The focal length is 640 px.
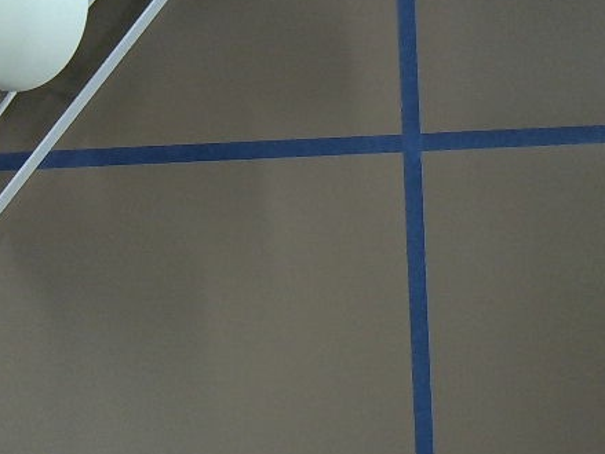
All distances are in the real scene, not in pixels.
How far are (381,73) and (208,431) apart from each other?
0.724 feet

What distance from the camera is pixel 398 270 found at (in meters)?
0.36

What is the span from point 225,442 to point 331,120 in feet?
0.62

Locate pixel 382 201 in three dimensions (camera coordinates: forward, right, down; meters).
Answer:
(0.357, 0.044, -0.014)

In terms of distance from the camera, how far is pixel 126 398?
35.3 cm

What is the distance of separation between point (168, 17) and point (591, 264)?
0.27m

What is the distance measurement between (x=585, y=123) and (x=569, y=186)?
0.117ft

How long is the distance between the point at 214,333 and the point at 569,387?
0.20m

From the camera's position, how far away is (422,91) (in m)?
0.36

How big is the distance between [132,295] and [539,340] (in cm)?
22.7

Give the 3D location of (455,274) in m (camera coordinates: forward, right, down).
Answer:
(0.358, 0.084, 0.026)

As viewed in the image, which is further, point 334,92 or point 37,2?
point 334,92

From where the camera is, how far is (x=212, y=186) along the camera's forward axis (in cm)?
35.5

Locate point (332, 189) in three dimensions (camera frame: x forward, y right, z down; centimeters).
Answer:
(35.6, 1.7, -2.1)

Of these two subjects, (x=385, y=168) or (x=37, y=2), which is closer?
(x=37, y=2)

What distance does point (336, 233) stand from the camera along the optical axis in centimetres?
35.6

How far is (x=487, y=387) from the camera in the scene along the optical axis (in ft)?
1.18

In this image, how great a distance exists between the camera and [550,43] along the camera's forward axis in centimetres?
35.9

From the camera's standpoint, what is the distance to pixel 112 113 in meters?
0.35

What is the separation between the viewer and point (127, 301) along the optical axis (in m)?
0.35

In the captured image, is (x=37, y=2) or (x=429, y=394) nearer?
(x=37, y=2)
